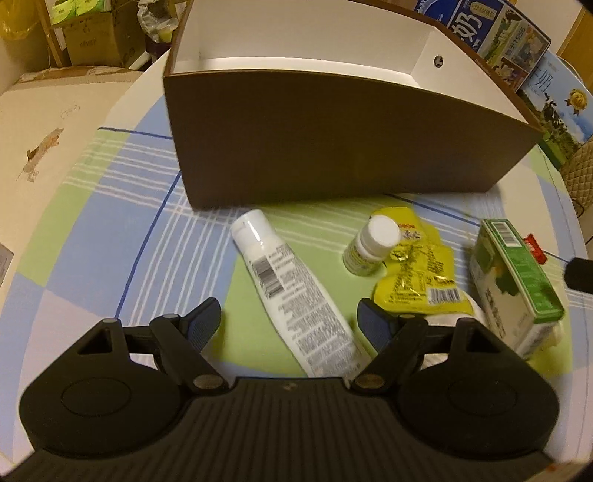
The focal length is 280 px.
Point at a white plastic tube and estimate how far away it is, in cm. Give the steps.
Location: (299, 307)
Opposite edges: (268, 315), (319, 282)
Apparent size = √((319 - 268)² + (315 - 282)²) = 61 px
Real size ≈ 4.0 cm
Depth = focal length · real size / apparent size = 280 · 4.0 / 61 = 18.4 cm
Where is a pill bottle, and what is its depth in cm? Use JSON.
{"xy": [365, 253], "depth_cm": 18.2}
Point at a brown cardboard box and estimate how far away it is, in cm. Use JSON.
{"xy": [106, 37], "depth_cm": 62.8}
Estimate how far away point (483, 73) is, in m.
0.239
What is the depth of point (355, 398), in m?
0.055
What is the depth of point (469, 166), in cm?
21.9
